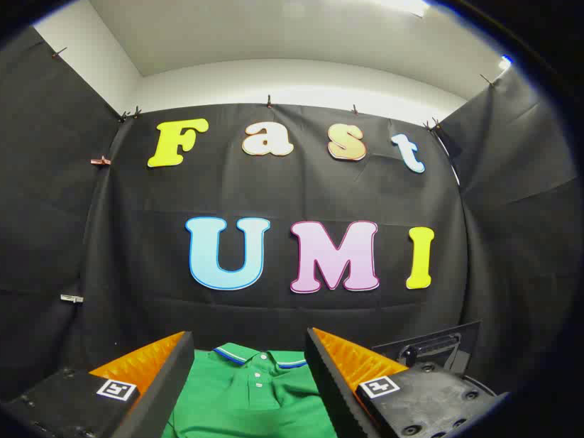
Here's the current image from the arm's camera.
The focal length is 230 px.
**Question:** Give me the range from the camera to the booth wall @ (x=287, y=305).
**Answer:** 808 millimeters

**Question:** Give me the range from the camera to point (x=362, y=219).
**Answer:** 956 millimeters

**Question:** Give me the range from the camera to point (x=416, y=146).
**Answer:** 1157 millimeters

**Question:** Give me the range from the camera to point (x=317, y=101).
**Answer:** 1266 millimeters

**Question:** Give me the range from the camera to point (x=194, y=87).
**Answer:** 1317 millimeters

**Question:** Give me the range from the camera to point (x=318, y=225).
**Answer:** 923 millimeters

